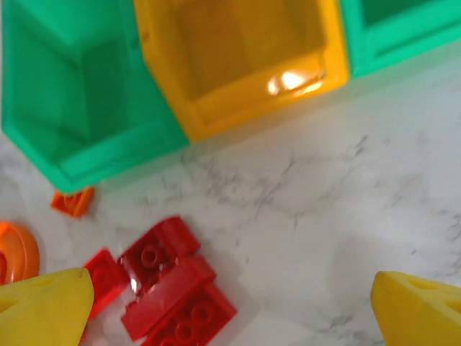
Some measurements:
Which side edge of the frame is the small red studded plastic brick seen at 109,277 closest to: left or right? left
Which side of the small red studded plastic brick seen at 109,277 do I put my fingers on to slide it farther from the gripper, left or right, in the camera view? right
With sorted(objs, key=lambda o: -o.x), would the red lego seen at 153,256 appear before or after a detection at the image's centre column? after
